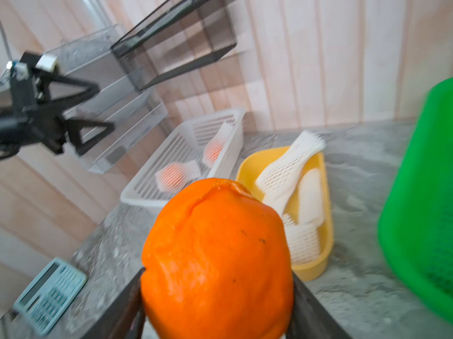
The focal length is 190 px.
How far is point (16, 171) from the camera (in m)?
0.512
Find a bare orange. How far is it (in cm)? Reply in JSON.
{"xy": [217, 251], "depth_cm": 6.8}
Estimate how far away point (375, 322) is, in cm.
22.4
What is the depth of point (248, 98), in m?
0.631
